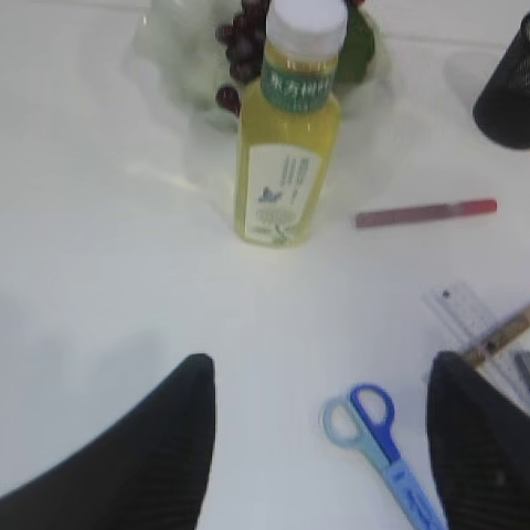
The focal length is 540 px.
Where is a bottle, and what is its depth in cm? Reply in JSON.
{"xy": [290, 116], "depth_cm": 31.3}
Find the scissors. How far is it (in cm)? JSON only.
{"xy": [371, 441], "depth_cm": 36.3}
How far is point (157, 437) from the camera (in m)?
0.083
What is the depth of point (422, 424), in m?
0.380
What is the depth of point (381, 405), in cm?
38.1
